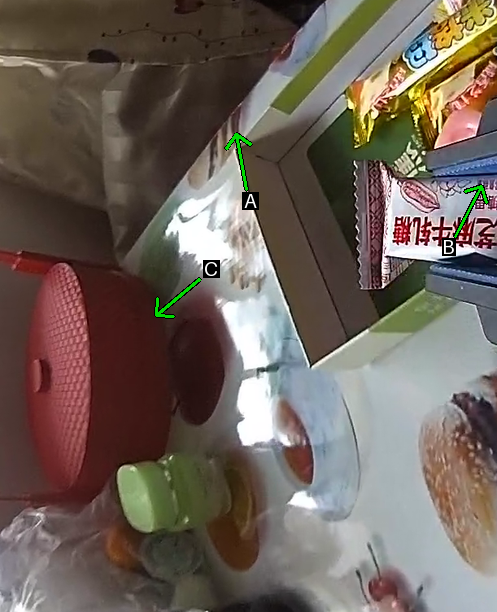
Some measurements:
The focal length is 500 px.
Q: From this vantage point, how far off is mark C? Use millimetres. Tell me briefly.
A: Mark C is at a depth of 425 mm.
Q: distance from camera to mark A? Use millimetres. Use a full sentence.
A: Looking through the camera, mark A is about 357 mm away.
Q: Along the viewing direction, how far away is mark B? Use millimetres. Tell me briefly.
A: Mark B lies at roughly 99 mm from the camera.
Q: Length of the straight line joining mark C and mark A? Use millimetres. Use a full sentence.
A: In the real scene, mark C and mark A are separated by 166 mm, point to point.
